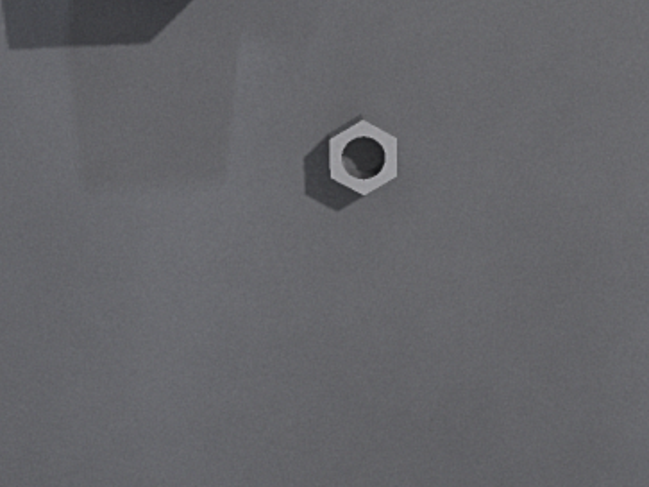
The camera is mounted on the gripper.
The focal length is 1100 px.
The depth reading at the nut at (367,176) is 0.267 metres.
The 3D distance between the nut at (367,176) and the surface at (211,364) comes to 0.066 metres.
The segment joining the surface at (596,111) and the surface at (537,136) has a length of 0.016 metres.
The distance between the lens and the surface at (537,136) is 0.270 metres.
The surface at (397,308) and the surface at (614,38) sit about 0.086 metres from each other.
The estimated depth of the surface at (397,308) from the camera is 0.284 metres.
